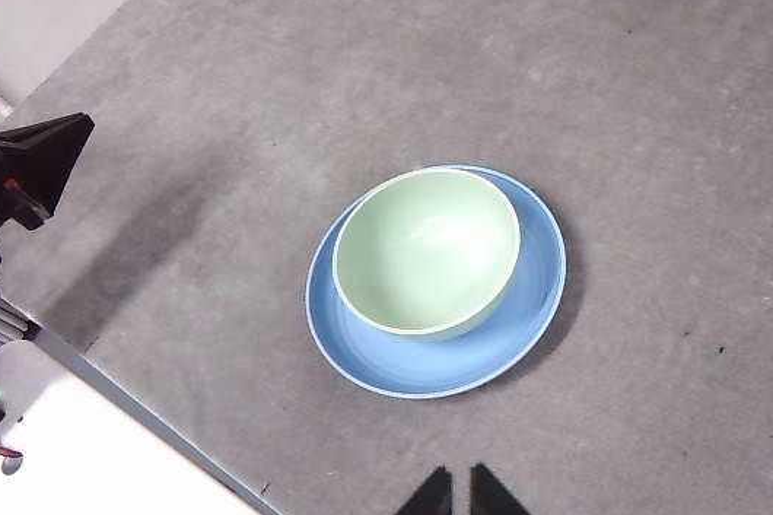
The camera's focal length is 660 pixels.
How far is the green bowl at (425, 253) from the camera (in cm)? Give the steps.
Physical size ≈ 12.8 cm
Edges: (388, 330), (466, 173)
Apparent size = √((466 - 388)² + (330 - 173)²) = 175 px
Distance = focal length · physical size / apparent size = 660 · 12.8 / 175 = 48.3 cm
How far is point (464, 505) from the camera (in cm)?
43.4
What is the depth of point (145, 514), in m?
0.48
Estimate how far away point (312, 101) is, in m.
0.63
